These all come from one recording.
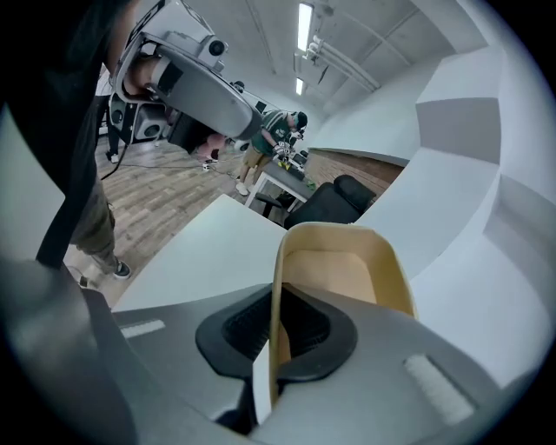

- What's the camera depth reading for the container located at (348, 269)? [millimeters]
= 131
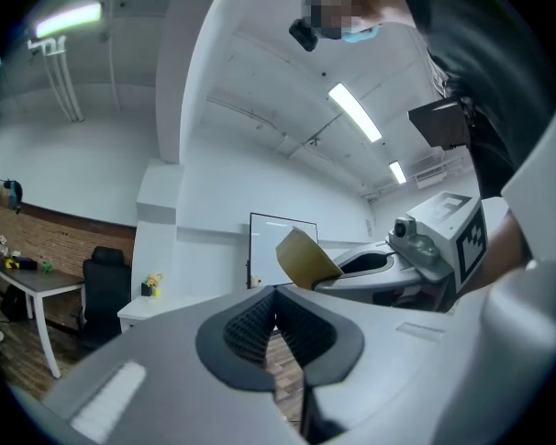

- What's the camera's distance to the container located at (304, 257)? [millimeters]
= 149
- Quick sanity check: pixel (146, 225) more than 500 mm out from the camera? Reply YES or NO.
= YES
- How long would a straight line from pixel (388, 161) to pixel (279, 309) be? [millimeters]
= 4241
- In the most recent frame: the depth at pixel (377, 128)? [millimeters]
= 1550
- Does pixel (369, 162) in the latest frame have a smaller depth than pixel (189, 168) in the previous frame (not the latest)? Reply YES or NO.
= NO
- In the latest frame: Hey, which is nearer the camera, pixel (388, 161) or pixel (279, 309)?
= pixel (279, 309)
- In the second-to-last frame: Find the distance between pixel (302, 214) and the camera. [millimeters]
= 1069
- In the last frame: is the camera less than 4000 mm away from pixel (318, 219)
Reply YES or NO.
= YES
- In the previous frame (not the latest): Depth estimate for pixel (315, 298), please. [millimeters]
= 78
